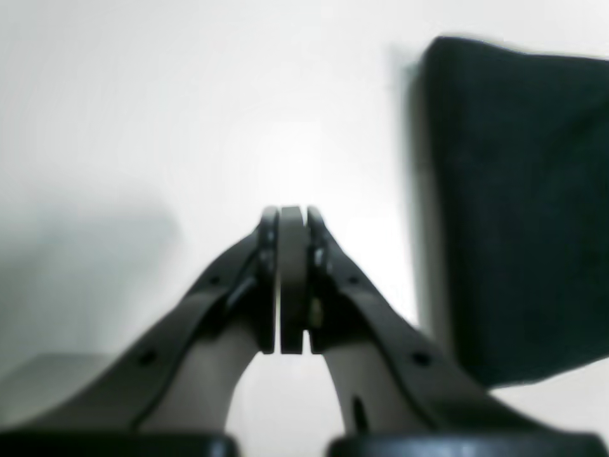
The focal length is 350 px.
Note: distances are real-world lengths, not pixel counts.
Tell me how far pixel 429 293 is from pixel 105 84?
0.212 metres

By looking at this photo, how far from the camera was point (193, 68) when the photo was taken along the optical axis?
184 mm

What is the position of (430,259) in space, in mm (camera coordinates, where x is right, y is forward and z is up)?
(74, 208, -19)

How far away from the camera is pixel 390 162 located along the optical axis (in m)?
0.207

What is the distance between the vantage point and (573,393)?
8.85 inches

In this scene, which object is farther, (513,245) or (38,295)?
(513,245)

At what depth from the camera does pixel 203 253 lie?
0.585 feet

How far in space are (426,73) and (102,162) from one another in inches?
7.60

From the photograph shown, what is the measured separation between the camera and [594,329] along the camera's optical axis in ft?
0.750

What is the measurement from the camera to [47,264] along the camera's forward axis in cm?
16.1

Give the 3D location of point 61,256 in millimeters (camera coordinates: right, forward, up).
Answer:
(-120, 163, -14)

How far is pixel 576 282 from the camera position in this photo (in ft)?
0.750

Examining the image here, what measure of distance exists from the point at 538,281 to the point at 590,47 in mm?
168

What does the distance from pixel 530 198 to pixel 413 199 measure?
0.269ft

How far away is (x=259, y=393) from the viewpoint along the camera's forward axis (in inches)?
7.21

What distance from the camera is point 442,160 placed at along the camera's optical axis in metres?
0.212

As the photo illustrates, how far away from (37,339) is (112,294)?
40mm

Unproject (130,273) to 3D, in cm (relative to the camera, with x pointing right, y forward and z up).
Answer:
(-8.8, 16.9, -2.3)

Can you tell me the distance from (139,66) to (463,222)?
0.666 feet

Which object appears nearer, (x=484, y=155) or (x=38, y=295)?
(x=38, y=295)
